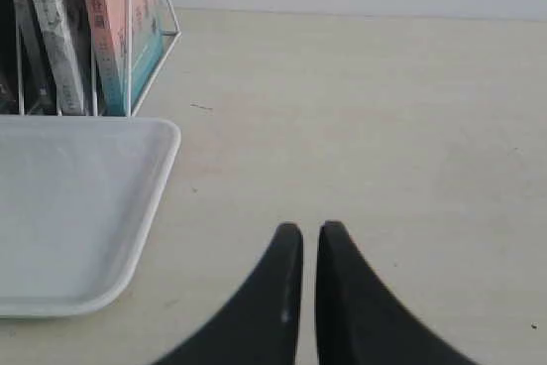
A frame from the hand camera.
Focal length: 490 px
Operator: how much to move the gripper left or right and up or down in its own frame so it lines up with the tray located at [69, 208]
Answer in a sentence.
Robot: It's 17.5 centimetres to the left and 10.8 centimetres down in the gripper's frame.
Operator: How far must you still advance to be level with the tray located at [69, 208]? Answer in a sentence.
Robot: The tray located at [69, 208] is 21.5 centimetres ahead.
